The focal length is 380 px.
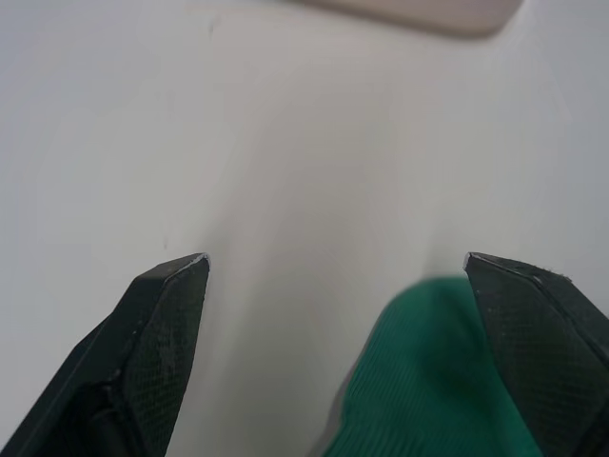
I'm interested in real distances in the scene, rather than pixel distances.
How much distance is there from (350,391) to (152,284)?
0.233ft

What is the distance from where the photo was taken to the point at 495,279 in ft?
0.282

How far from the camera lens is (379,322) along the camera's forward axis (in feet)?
0.417

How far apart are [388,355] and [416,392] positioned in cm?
1.3

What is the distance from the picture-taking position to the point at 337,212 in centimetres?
15.5

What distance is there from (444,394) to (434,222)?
6.6cm

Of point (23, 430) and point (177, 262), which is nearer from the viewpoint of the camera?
point (23, 430)

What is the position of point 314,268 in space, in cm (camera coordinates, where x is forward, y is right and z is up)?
(14.2, 0.4, -1.5)

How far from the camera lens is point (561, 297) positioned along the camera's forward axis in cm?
6.7

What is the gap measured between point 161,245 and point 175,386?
0.088 m

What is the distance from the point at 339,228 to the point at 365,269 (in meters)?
0.021

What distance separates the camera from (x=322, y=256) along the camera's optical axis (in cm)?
14.4

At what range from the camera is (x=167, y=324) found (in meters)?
0.071

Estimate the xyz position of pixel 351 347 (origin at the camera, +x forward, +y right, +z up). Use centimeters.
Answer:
(12.3, 1.5, -3.9)

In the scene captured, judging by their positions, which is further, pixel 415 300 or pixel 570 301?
pixel 415 300

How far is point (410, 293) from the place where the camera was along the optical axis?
130 mm

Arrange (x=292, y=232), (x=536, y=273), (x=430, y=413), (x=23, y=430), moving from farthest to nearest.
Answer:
(x=292, y=232), (x=430, y=413), (x=536, y=273), (x=23, y=430)

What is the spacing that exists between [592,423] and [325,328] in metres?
0.079

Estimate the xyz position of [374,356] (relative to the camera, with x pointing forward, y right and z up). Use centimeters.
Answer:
(11.9, 2.2, -4.1)

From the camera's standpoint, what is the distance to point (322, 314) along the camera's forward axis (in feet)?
0.431

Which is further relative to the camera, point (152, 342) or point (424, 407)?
point (424, 407)

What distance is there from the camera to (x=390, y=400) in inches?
4.34

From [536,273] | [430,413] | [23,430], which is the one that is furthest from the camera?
[430,413]
